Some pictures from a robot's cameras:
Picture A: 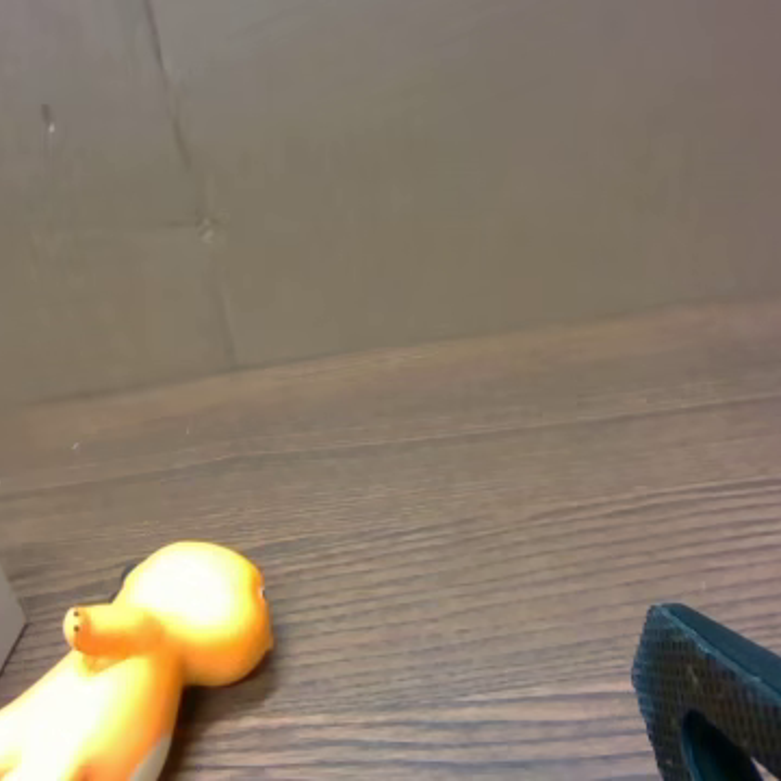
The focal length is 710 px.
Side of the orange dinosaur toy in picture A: left.
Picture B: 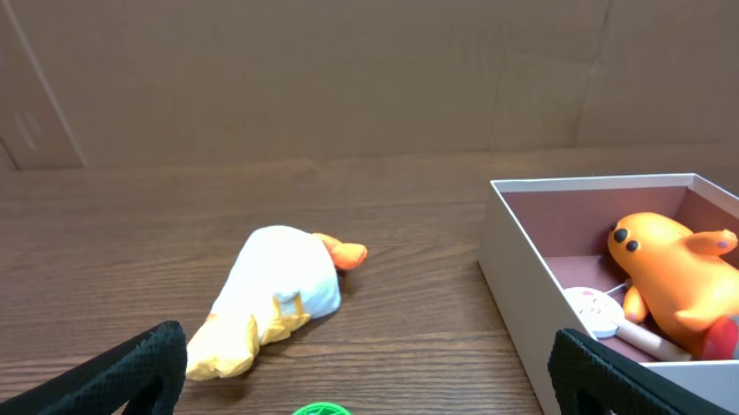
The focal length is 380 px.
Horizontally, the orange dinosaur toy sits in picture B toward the right.
